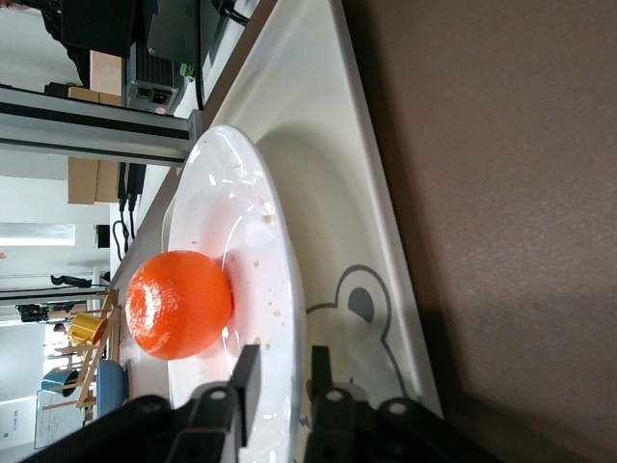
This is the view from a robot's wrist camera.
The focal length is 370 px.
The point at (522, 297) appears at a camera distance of 0.11 m.
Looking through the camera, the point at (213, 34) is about 0.35 m away.
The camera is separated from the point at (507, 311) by 0.11 m.
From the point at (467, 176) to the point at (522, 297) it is 0.04 m.
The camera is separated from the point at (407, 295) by 0.13 m.
